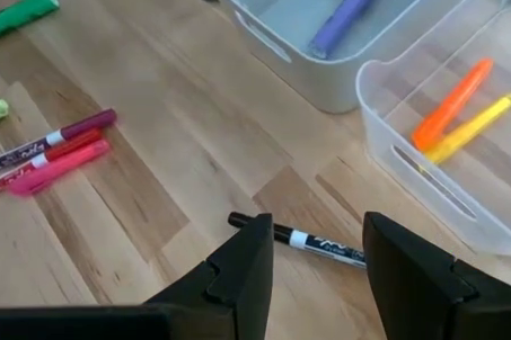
**Question:** If you're looking at the yellow marker at (472,127) in the image and want to look at the black-and-white marker at (308,241) next, which way do you shift your gaze, right or left?
**Answer:** left

**Question:** After a horizontal mirror of the image, is the purple marker at (354,7) found to the right or left of the yellow marker at (472,127)?
**Answer:** right

**Question:** Which way should the camera turn, right or left, for the orange marker at (452,104) to leave the frame before whatever is at the centre of the current view does?
**Answer:** left

**Question:** Would choosing the orange marker at (452,104) be an error if the request was for whichever of the orange marker at (452,104) and the purple marker at (354,7) is further right in the image?
**Answer:** no

